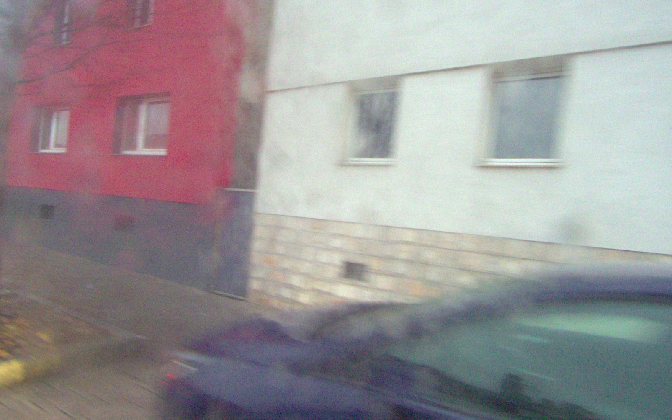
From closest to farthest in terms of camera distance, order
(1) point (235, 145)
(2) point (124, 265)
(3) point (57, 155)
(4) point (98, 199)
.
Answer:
(1) point (235, 145) → (2) point (124, 265) → (4) point (98, 199) → (3) point (57, 155)

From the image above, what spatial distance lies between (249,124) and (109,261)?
13.6ft

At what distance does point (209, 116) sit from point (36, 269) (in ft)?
13.5

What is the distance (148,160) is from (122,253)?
6.42 feet

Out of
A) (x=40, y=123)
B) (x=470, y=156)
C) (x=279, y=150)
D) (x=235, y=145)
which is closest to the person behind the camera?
(x=470, y=156)

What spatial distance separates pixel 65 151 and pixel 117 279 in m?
4.79

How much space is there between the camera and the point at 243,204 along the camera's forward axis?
7118 millimetres

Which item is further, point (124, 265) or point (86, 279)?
point (124, 265)

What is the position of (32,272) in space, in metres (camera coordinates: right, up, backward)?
(-5.25, -1.04, -6.87)

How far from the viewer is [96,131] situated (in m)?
9.05

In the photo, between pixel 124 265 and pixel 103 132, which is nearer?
pixel 124 265

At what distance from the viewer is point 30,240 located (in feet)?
33.3

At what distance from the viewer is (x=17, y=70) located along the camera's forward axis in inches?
155

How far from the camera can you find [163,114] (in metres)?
8.79

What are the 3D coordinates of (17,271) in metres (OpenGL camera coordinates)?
(-5.54, -1.02, -6.91)

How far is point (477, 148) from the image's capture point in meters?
5.00

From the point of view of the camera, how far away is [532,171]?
15.3ft

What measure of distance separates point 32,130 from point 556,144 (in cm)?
1186

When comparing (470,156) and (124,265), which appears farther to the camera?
(124,265)

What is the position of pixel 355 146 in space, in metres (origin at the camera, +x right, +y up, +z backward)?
(0.29, 0.91, -6.24)

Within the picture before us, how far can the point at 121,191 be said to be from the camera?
8.49 meters

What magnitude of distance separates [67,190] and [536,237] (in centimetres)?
986

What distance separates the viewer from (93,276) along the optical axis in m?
7.22
